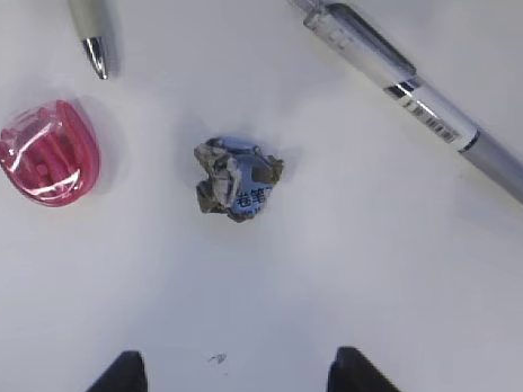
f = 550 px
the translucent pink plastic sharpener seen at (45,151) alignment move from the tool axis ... 3.0 inches left; 0.6 inches up.
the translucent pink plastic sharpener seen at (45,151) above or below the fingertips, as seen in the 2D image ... Above.
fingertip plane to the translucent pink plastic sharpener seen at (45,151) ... 5.1 inches.
